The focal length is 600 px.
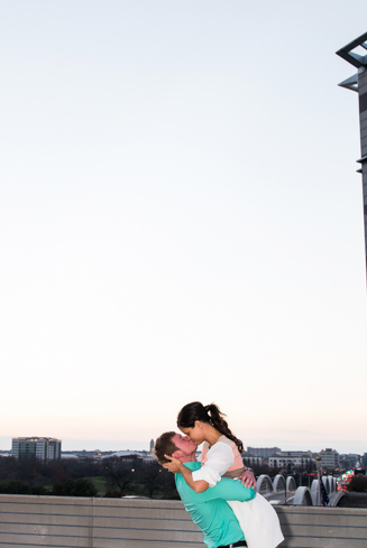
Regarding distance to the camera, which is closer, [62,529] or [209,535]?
[209,535]

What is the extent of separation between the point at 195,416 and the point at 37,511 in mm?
4565

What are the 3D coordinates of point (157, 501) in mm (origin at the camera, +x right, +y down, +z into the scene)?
(-319, 2824, 7297)

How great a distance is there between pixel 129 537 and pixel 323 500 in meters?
58.7

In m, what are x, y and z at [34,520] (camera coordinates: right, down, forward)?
(-1.98, 3.28, 7.68)

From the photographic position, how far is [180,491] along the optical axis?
397cm

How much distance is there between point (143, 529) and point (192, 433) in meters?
3.81

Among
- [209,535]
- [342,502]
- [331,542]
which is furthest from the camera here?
[342,502]

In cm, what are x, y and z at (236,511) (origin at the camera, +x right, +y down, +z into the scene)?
(36, 165, 411)

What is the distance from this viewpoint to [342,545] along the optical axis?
22.9 feet

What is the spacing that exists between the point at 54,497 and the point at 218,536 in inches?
178

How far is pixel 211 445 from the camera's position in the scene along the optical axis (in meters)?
4.26

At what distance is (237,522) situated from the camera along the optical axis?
4035mm

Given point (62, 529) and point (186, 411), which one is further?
point (62, 529)

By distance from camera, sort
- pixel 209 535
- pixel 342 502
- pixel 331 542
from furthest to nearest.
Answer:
pixel 342 502 > pixel 331 542 > pixel 209 535

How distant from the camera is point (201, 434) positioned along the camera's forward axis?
4230mm

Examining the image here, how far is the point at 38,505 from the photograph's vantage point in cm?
777

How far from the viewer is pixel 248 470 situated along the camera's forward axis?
4.53m

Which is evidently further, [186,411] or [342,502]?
[342,502]

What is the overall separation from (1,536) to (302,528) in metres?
3.90

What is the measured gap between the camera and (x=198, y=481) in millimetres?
3795

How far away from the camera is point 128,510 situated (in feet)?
24.6

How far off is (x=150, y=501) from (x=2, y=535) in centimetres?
212
